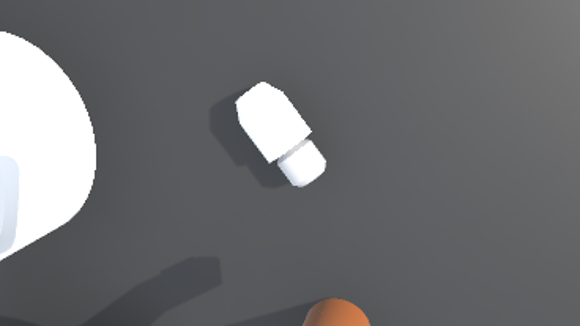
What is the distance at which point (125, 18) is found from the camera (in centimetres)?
19.8

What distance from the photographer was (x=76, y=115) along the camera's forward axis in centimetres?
20.9

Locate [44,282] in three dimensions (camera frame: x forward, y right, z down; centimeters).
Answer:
(24.8, -11.5, 5.6)

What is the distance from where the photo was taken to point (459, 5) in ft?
0.535

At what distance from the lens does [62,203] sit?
21.0cm

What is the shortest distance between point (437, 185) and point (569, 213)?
0.151 feet

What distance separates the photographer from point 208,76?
195 mm

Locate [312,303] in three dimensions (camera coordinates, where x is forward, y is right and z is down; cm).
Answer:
(21.1, 1.0, 5.8)

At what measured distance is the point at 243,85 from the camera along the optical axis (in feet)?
0.631

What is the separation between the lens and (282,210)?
0.665 ft

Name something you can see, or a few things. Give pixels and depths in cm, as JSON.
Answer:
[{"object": "plug", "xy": [279, 133], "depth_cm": 17.4}]

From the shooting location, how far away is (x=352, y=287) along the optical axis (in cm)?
20.4
